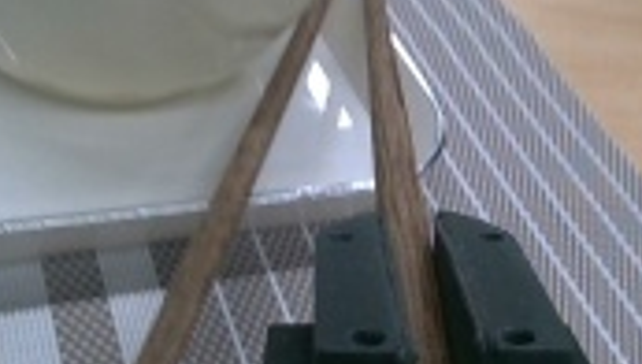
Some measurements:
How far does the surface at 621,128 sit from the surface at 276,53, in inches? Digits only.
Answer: 4.6
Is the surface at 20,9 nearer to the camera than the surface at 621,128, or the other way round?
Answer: surface at 20,9
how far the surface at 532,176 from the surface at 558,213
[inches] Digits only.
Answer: 0.6
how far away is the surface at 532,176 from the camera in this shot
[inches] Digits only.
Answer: 9.0
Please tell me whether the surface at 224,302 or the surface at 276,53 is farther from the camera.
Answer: surface at 276,53
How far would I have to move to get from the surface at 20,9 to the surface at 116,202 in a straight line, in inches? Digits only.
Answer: 1.8
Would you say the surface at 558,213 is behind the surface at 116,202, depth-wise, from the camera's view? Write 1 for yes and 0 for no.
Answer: 1
